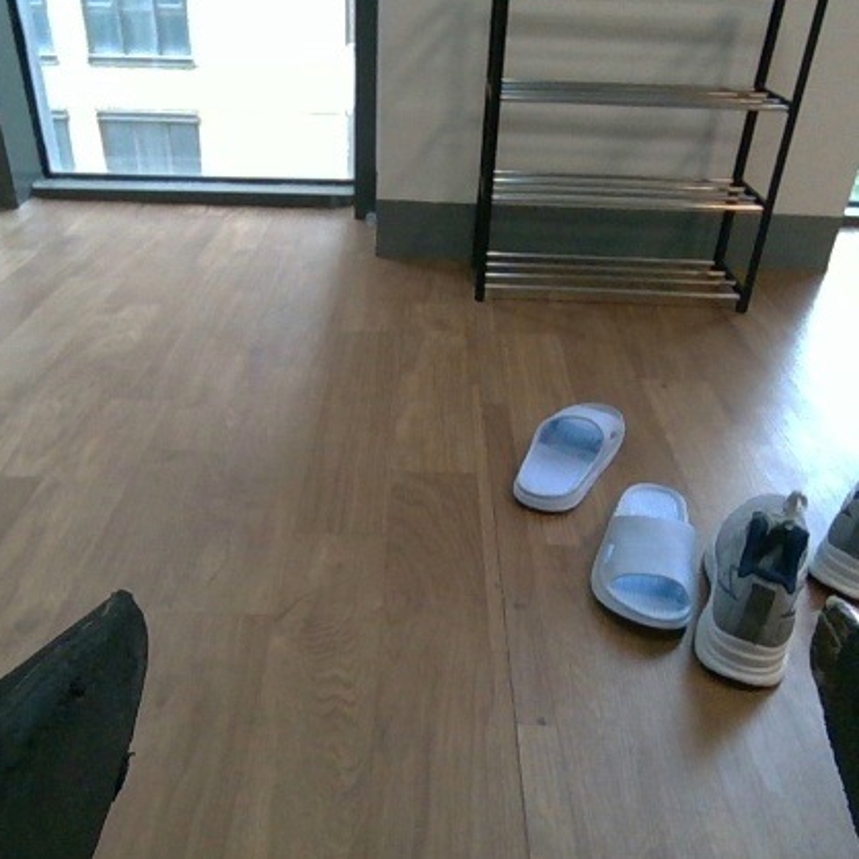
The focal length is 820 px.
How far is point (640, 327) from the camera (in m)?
1.393
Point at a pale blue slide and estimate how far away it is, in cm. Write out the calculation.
Location: (646, 553)
Endpoints: (601, 546), (697, 565)
Size in pixels = √((697 - 601)² + (565 - 546)²) = 98 px
Real size ≈ 9.8 cm
Depth = focal length × real size / size in pixels = 820 × 9.8 / 98 = 82.0 cm
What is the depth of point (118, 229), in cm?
182.8
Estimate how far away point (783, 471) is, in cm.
102.3
